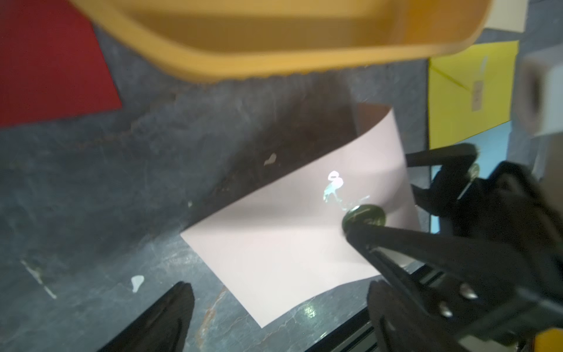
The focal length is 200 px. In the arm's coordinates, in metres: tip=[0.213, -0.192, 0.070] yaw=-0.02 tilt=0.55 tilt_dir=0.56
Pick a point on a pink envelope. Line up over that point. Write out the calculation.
Pink envelope: pixel (273, 250)
Spot straight below the gripper: (250, 245)
Offset right in the image ~ 0.016 m
Offset up in the image ~ -0.006 m
Image right, in the arm's axes = (cos(yaw), sin(yaw)) = (cos(-0.02), sin(-0.02)) = (1.000, -0.020)
Image up, in the arm's axes = (-sin(yaw), cos(yaw)) = (0.020, 1.000)
Move = offset right * image right + offset up * image up = 0.016 * (1.000, -0.020) + (-0.006) * (0.020, 1.000) = (0.016, -0.006) m
Target = tip + move = (0.213, -0.192) + (0.016, -0.006) = (0.229, -0.198) m
Length of the move = sqrt(0.016**2 + (-0.006)**2) = 0.017 m
Already lined up (within 0.02 m)? 0.017 < 0.02, so yes
